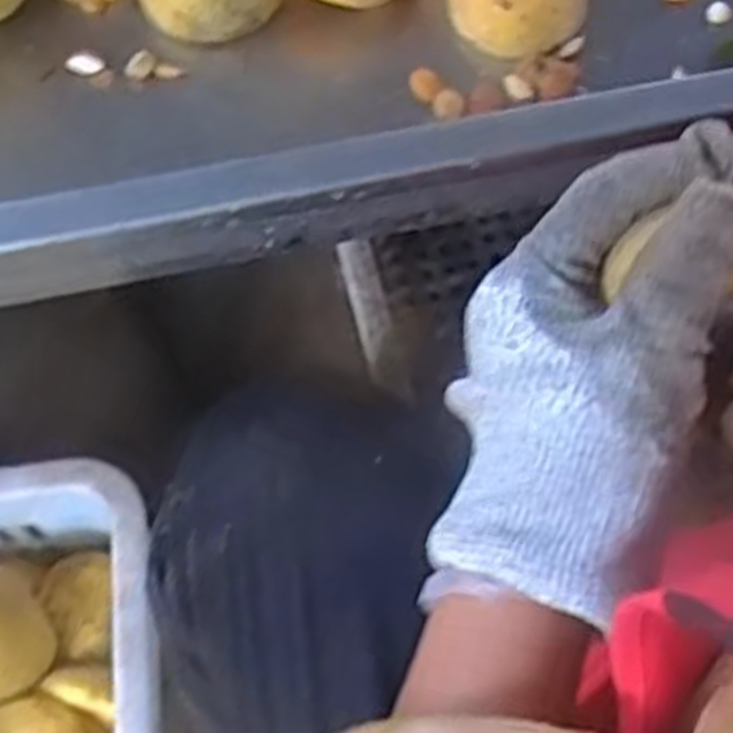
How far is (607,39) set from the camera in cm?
48.6

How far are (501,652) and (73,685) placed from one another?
14.09 inches

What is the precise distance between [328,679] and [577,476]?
0.161 meters

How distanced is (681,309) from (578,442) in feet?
0.143

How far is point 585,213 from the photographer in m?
0.284

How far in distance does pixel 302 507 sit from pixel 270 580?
3.1 centimetres

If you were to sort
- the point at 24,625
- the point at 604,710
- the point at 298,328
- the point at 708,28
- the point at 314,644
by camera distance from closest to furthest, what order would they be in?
the point at 604,710 → the point at 314,644 → the point at 708,28 → the point at 24,625 → the point at 298,328

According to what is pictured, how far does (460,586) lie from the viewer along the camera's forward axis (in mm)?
282

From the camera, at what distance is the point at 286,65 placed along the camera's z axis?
0.503 meters

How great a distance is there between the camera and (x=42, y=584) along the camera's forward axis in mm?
573

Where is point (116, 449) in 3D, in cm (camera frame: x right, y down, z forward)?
(-21.0, 6.9, 91.1)

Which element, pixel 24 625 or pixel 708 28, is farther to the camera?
pixel 24 625

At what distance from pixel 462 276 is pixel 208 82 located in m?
0.421

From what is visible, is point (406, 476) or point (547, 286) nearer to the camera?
point (547, 286)

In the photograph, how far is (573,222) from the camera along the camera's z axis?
0.931 feet

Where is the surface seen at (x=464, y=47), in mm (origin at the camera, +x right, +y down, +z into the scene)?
(47, -153, 490)

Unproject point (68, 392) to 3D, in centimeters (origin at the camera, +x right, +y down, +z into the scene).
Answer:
(-24.3, 2.0, 88.0)

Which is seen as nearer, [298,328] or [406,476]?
[406,476]

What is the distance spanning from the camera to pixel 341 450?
423mm

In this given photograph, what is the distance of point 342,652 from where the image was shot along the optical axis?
0.393 meters

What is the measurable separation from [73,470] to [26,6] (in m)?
0.231

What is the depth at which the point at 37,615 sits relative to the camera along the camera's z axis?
56.8 centimetres

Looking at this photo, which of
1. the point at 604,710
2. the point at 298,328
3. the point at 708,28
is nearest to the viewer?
the point at 604,710
